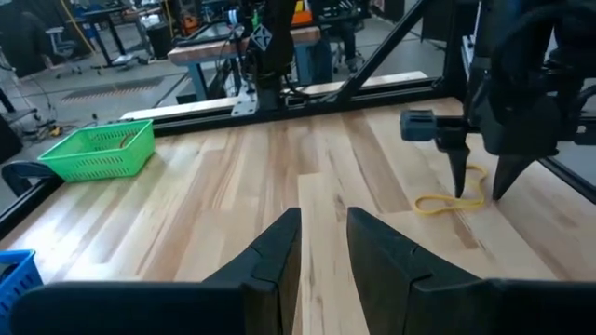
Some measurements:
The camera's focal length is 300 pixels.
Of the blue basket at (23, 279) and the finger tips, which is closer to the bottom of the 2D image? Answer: the blue basket at (23, 279)
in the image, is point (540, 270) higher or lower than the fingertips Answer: lower
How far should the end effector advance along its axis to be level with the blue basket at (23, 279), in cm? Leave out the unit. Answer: 13.0
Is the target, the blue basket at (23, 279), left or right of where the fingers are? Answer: left
